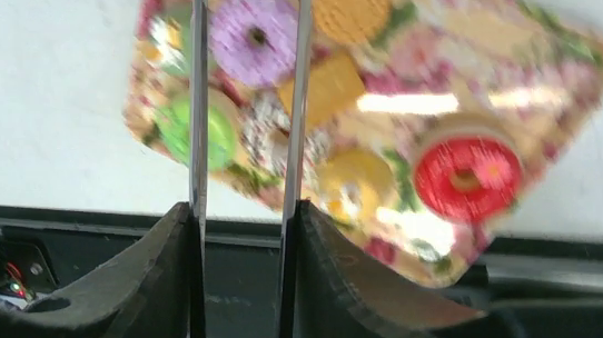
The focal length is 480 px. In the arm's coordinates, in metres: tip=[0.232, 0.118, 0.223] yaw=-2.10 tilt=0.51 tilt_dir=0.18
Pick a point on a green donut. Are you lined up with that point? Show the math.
Green donut: at (174, 112)
Going straight down, the gripper lands at: (352, 44)
Offset right in the image ≈ -0.125 m
Offset up in the image ≈ -0.059 m
Image right, in the arm's axes = (cos(yaw), sin(yaw)) = (cos(-2.10), sin(-2.10)) = (-0.505, -0.863)
Image up, in the arm's axes = (-sin(yaw), cos(yaw)) = (0.863, -0.505)
Move = offset right × image right + offset up × image up = -0.125 × (-0.505, -0.863) + (-0.059) × (0.863, -0.505) = (0.012, 0.138) m
New position = tip + move = (0.232, 0.118) + (0.012, 0.138) = (0.244, 0.256) m
Distance to move = √(0.012² + 0.138²) = 0.139 m
Lined up (within 0.02 m)? 0.139 ≥ 0.02, so no
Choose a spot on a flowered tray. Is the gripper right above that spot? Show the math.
Flowered tray: at (472, 65)
Going straight down, the gripper lands at: (352, 44)
Offset right in the image ≈ 0.075 m
Offset up in the image ≈ -0.009 m
Image right, in the arm's axes = (cos(yaw), sin(yaw)) = (cos(-2.10), sin(-2.10)) = (-0.505, -0.863)
Image up, in the arm's axes = (-sin(yaw), cos(yaw)) = (0.863, -0.505)
Move = offset right × image right + offset up × image up = 0.075 × (-0.505, -0.863) + (-0.009) × (0.863, -0.505) = (-0.046, -0.060) m
New position = tip + move = (0.232, 0.118) + (-0.046, -0.060) = (0.186, 0.058) m
Distance to move = √((-0.046)² + (-0.060)²) = 0.076 m
Lined up (within 0.02 m)? 0.076 ≥ 0.02, so no
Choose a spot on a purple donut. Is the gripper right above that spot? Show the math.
Purple donut: at (253, 23)
Going straight down, the gripper lands at: (352, 44)
Offset right in the image ≈ -0.061 m
Offset up in the image ≈ 0.013 m
Image right, in the arm's axes = (cos(yaw), sin(yaw)) = (cos(-2.10), sin(-2.10)) = (-0.505, -0.863)
Image up, in the arm's axes = (-sin(yaw), cos(yaw)) = (0.863, -0.505)
Move = offset right × image right + offset up × image up = -0.061 × (-0.505, -0.863) + 0.013 × (0.863, -0.505) = (0.042, 0.046) m
New position = tip + move = (0.232, 0.118) + (0.042, 0.046) = (0.274, 0.164) m
Distance to move = √(0.042² + 0.046²) = 0.062 m
Lined up (within 0.02 m)? 0.062 ≥ 0.02, so no
